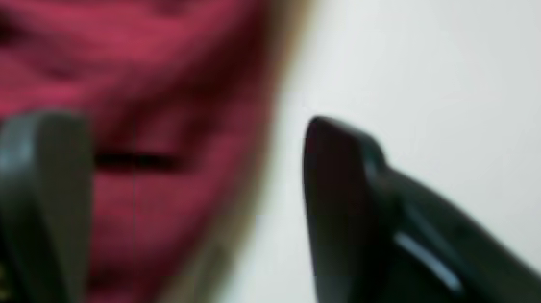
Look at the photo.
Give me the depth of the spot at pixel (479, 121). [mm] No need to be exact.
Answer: About 159mm
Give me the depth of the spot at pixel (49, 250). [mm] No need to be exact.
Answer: About 77mm
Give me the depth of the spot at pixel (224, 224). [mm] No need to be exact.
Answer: About 155mm
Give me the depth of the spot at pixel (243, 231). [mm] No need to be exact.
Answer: About 155mm
